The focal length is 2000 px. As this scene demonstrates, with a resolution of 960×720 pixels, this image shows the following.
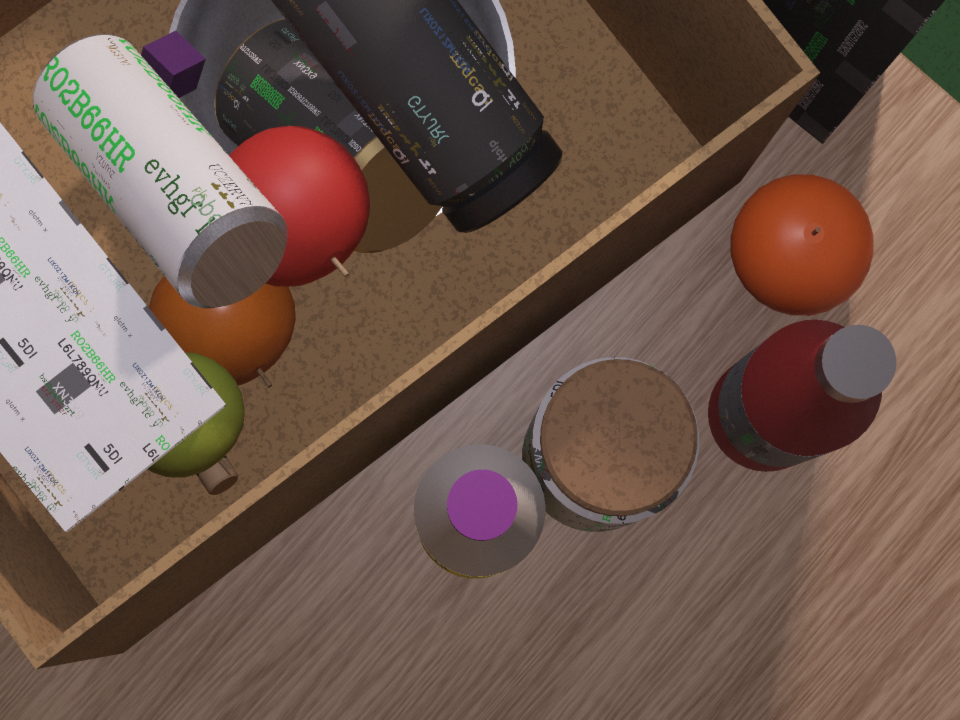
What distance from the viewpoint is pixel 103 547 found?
1.01 meters

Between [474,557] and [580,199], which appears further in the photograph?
[580,199]

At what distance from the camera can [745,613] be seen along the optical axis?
1.02m

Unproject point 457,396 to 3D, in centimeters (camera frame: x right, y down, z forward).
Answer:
(-1.2, 1.9, 102.0)

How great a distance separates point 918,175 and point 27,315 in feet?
1.57

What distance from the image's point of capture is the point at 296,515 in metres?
0.99

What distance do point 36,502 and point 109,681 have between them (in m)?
0.10

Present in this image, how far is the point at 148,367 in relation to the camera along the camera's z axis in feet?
2.73

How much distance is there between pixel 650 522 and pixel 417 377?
25.4 cm

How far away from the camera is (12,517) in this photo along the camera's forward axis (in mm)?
956

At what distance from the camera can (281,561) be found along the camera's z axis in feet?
3.33

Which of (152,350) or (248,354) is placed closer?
(152,350)

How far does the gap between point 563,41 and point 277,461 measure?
0.872 ft

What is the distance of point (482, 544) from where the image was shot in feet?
2.85

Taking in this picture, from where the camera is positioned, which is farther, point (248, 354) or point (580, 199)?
point (580, 199)

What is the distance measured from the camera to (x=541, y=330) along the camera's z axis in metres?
1.01

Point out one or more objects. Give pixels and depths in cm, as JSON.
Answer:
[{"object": "block", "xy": [175, 62], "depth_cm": 96.1}, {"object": "jar", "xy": [611, 444], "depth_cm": 88.2}]

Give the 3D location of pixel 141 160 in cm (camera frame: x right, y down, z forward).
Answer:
(-14.0, -8.3, 82.7)
